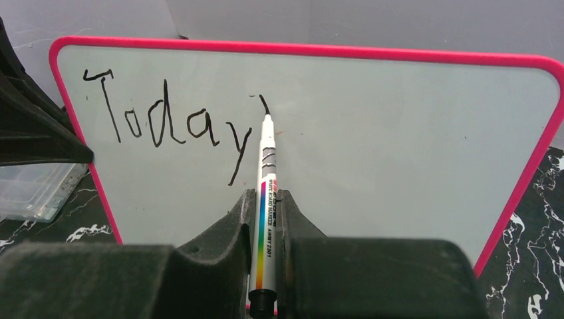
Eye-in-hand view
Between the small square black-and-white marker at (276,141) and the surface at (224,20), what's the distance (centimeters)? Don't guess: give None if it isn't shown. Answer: None
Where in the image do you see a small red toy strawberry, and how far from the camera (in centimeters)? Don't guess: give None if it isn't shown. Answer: None
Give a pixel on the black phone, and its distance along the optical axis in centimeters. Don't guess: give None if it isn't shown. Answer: None
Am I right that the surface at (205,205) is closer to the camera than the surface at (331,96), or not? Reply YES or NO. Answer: NO
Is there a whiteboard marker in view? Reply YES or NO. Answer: YES
